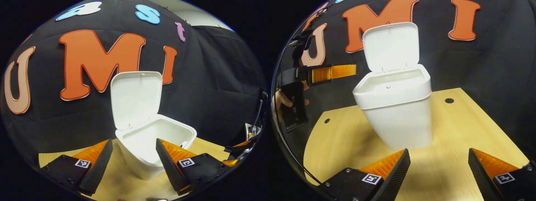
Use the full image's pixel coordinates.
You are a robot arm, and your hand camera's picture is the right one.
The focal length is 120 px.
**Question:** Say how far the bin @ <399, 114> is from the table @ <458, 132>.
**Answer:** I get 27 cm.

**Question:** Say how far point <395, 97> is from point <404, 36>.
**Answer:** I get 24 cm.

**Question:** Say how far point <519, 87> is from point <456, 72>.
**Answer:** I get 41 cm.

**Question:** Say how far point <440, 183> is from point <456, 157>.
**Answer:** I get 12 cm.

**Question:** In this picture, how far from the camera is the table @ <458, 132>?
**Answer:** 39 cm.

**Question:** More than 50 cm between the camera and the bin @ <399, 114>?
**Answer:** No.

